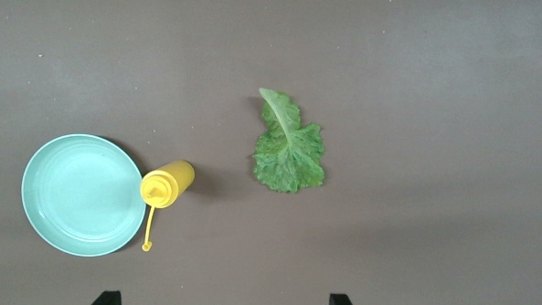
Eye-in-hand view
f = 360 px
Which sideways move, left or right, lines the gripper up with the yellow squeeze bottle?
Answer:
left
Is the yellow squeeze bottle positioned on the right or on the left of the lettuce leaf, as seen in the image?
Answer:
left
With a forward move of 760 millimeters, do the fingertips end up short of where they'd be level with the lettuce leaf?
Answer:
no
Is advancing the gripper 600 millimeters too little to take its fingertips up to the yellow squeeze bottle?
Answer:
no
